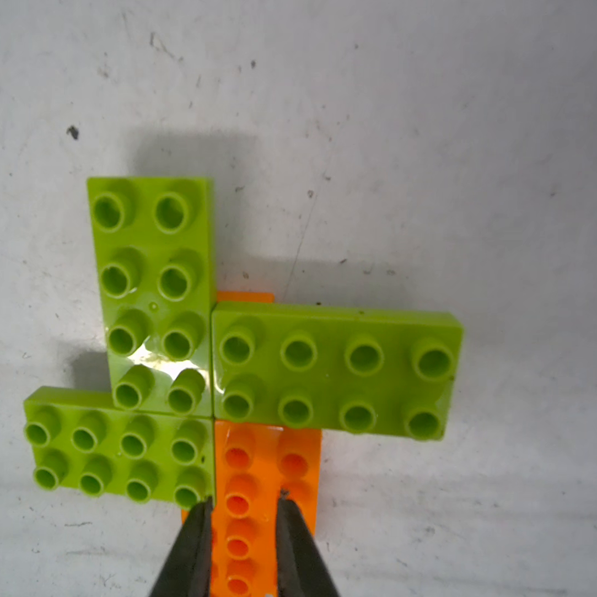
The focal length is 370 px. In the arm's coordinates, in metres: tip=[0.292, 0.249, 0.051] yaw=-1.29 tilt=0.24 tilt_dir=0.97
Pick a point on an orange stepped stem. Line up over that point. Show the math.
Orange stepped stem: pixel (263, 495)
Where the gripper would land: (259, 470)
Gap right in the image: about 0.001 m
Gap up in the image: about -0.009 m
Image right, in the arm's axes = (cos(yaw), sin(yaw)) = (cos(-1.29), sin(-1.29)) = (0.277, -0.961)
Image up, in the arm's axes = (-sin(yaw), cos(yaw)) = (0.961, 0.277)
Move = gap right * image right + gap up * image up = 0.001 * (0.277, -0.961) + (-0.009) * (0.961, 0.277) = (-0.008, -0.003) m
Target = tip + move = (0.292, 0.249) + (-0.008, -0.003) = (0.284, 0.246) m
Length of the move = sqrt((-0.008)^2 + (-0.003)^2) = 0.009 m
Lined up before moving (within 0.02 m)? 0.009 < 0.02, so yes
